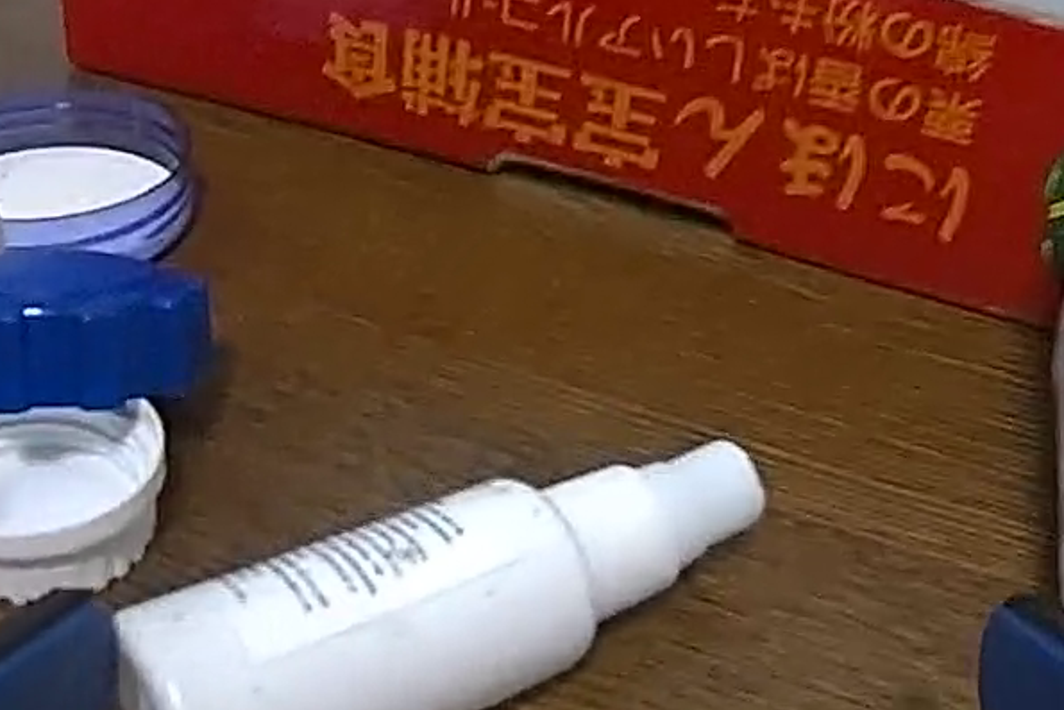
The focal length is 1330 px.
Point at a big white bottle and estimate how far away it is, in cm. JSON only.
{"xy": [265, 682], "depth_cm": 14.7}
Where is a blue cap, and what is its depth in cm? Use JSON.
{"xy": [27, 326], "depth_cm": 19.0}
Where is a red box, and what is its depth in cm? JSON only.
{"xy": [642, 11], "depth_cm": 27.7}
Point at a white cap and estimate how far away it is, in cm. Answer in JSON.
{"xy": [27, 503], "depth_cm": 18.0}
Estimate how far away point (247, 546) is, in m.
0.201
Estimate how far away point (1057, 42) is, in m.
0.246
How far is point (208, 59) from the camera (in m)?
0.328
